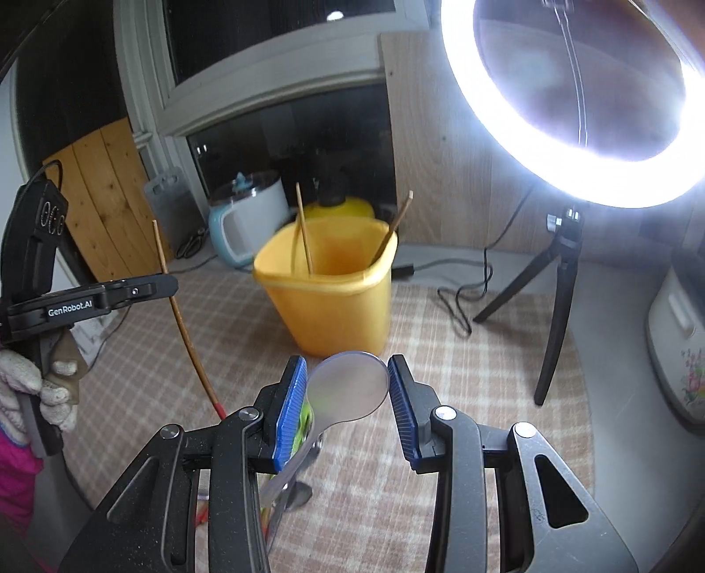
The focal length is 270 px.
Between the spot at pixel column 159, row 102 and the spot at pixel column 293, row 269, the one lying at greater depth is the spot at pixel column 159, row 102.
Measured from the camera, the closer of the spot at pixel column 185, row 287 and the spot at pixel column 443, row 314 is the spot at pixel column 443, row 314.
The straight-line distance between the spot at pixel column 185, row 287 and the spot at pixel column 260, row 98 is 17.6 inches.
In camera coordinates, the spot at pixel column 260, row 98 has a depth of 17.9 inches.
